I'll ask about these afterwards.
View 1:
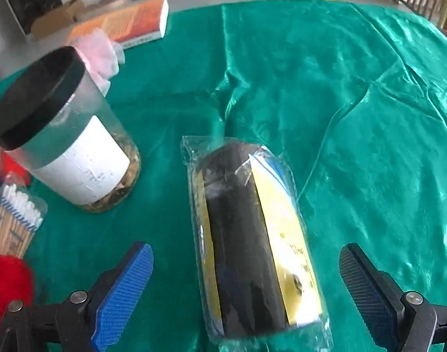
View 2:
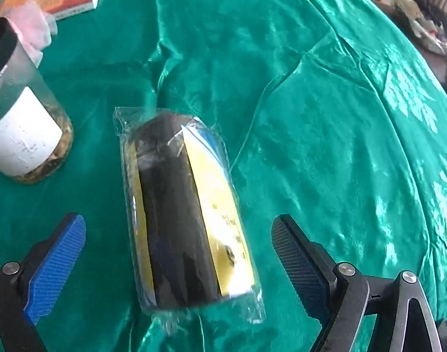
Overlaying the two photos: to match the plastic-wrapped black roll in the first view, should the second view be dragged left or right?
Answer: Right.
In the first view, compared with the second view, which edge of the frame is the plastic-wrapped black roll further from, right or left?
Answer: Left.
